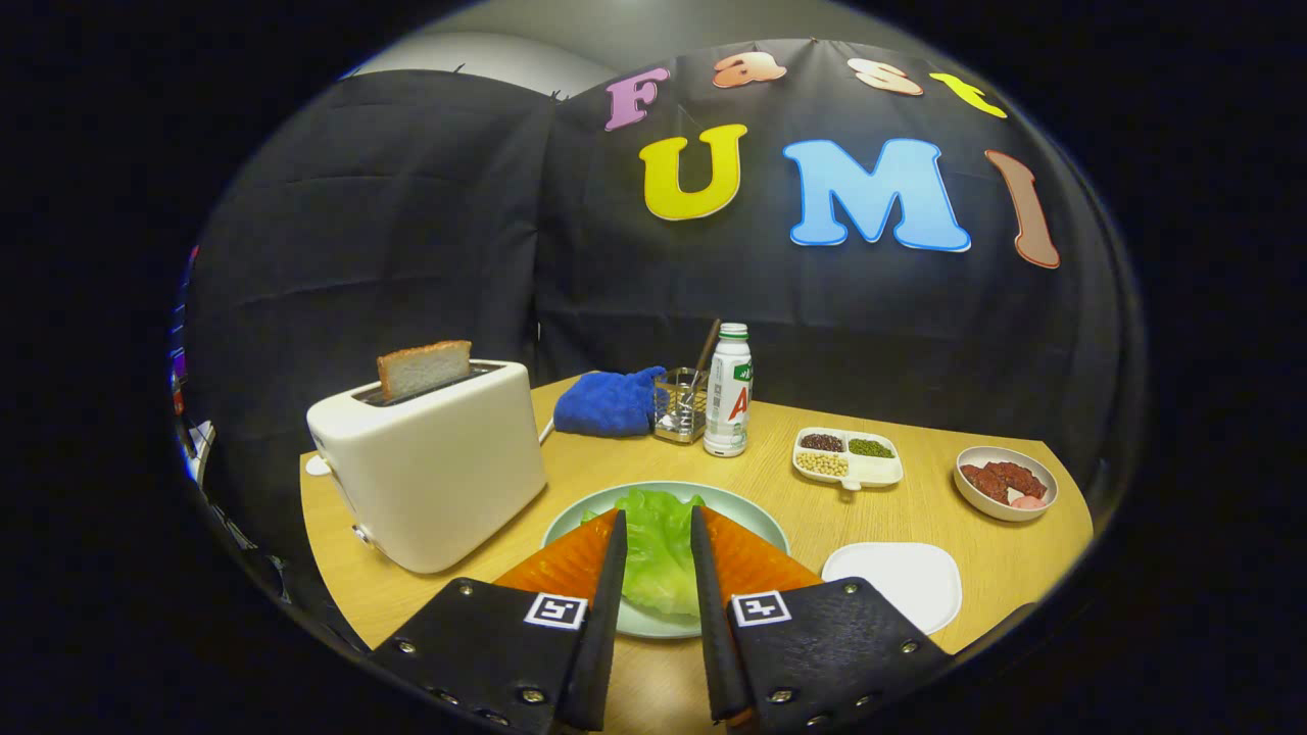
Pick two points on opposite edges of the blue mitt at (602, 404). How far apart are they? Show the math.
Real size ≈ 16.2 cm
Edge pixels: (555, 408), (652, 400)
Size in the image = sqrt((652 - 555)^2 + (408 - 400)^2) = 97 px
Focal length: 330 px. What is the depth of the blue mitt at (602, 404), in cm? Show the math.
Depth = focal length * real size / size in the image = 330 * 16.2 / 97 = 55.1 cm
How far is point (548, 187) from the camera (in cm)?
89.1
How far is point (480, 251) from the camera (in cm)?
82.7
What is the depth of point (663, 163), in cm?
67.5
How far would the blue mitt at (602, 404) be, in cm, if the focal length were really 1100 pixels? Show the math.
Depth = focal length * real size / size in the image = 1100 * 16.2 / 97 = 183.7 cm
